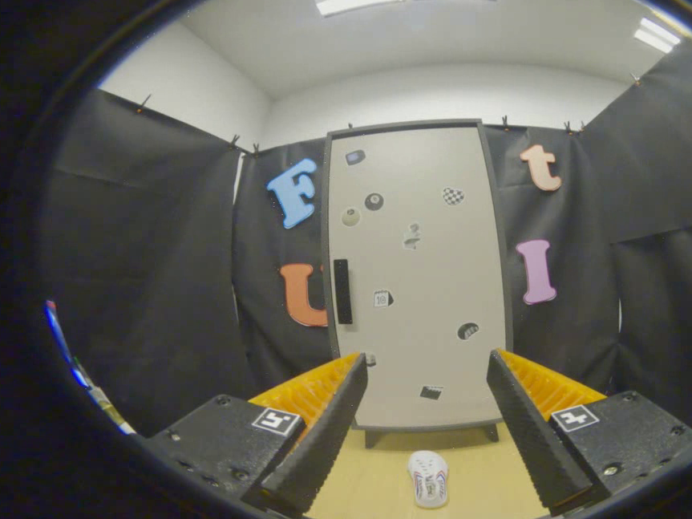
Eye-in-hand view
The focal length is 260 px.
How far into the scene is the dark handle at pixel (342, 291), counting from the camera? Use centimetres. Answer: 54 centimetres
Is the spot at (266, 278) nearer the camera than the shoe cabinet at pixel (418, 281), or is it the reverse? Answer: The shoe cabinet at pixel (418, 281)
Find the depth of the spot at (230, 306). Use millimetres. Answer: 1277 millimetres
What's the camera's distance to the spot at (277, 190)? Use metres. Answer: 1.35 metres
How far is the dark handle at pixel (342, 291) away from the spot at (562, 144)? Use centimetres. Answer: 135 centimetres
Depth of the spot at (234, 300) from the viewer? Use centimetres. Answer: 131 centimetres
